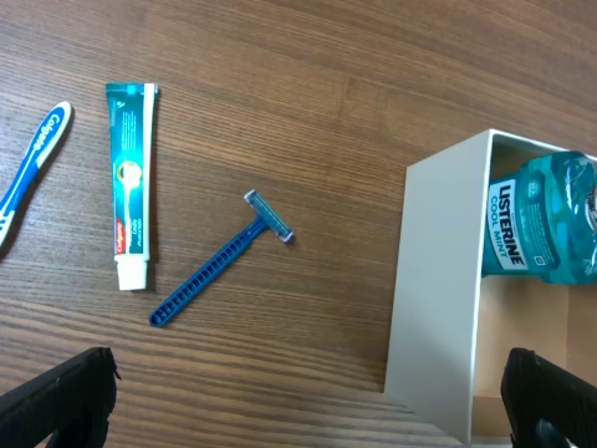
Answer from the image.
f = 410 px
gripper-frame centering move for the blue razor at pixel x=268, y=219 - Left 3.1 centimeters and down 5.1 centimeters.
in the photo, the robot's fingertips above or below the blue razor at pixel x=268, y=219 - Below.
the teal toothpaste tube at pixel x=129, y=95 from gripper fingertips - 25.3 centimeters.
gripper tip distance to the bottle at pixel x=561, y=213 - 18.9 centimeters.
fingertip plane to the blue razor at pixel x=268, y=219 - 19.0 centimeters.
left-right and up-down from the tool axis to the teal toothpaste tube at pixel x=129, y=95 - Left 12.5 centimeters and up 3.1 centimeters.
